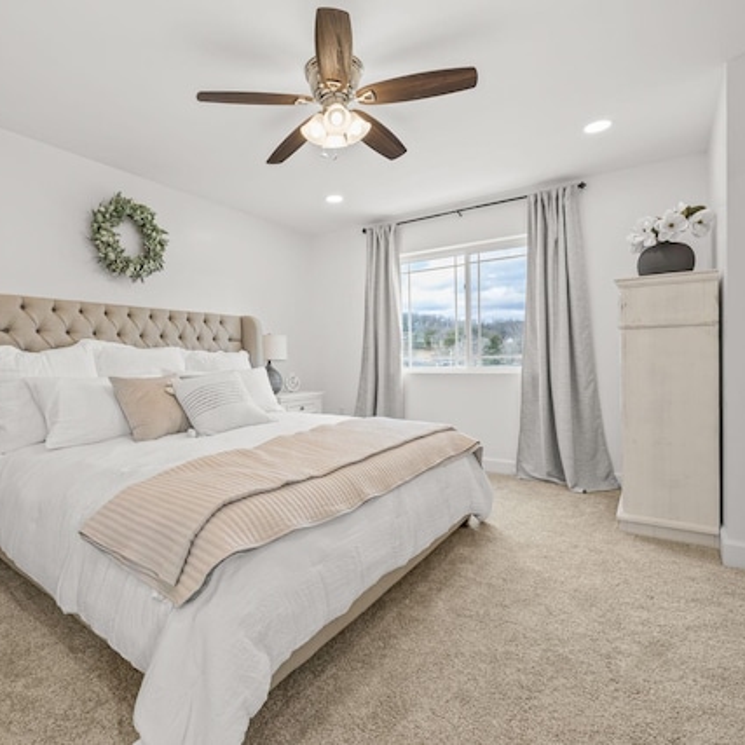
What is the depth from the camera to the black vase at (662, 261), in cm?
262.9
